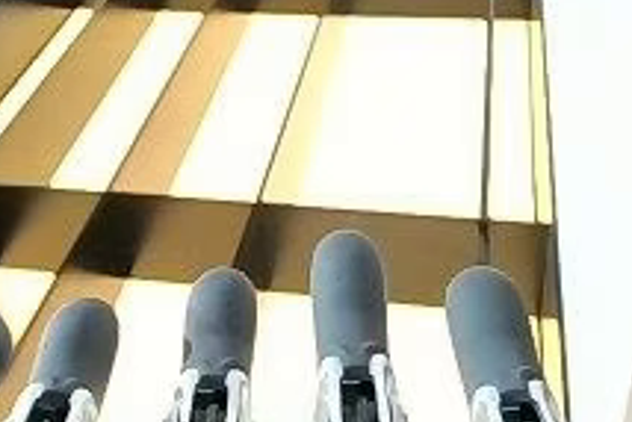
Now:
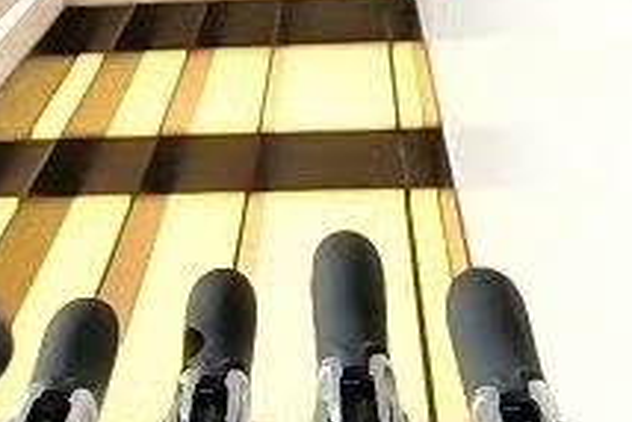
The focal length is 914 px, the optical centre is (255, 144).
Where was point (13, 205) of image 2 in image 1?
[88, 16]
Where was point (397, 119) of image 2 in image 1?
out of view
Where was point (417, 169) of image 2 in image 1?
out of view
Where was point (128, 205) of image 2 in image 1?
[206, 16]
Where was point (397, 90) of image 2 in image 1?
out of view
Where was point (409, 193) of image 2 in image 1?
[494, 16]
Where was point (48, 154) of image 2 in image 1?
out of view
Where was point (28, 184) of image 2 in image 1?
out of view
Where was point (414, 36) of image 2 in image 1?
out of view
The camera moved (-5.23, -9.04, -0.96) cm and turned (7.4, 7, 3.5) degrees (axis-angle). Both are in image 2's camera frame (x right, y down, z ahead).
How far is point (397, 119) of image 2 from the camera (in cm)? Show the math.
In image 1: out of view, so can't triangulate
Depth by eye ≈ 141.3 cm
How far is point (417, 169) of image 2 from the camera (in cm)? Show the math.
In image 1: out of view, so can't triangulate
Depth by eye ≈ 128.1 cm
